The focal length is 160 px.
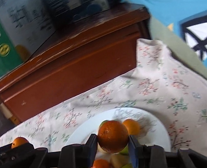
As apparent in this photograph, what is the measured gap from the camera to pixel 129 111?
1.029 ft

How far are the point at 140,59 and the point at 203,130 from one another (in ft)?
0.71

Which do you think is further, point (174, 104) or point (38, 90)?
point (38, 90)

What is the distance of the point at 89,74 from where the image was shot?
0.41 metres

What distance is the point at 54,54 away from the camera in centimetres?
35.4

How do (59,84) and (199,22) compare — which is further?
(59,84)

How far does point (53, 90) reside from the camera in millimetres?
420

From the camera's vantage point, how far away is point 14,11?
354 mm

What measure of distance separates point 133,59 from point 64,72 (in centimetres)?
18.1

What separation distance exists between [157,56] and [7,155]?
0.33m

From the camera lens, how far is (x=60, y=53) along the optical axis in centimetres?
35.4

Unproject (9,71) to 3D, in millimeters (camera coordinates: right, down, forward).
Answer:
(-242, -37, 361)

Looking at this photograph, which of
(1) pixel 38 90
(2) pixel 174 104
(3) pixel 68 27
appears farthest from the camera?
(3) pixel 68 27

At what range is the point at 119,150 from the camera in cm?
12.8

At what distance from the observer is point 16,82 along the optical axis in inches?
15.22

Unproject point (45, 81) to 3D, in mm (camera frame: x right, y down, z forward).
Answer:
(-152, -9, 402)

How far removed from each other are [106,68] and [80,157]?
33.0 centimetres

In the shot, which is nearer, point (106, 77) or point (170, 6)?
point (170, 6)

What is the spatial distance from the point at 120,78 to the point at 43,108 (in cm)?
23.9

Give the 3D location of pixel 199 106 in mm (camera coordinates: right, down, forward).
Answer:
(157, 34, 226)

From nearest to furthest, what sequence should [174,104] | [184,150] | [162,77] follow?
1. [184,150]
2. [174,104]
3. [162,77]

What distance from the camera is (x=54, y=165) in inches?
3.32

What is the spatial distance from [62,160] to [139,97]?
0.30 metres
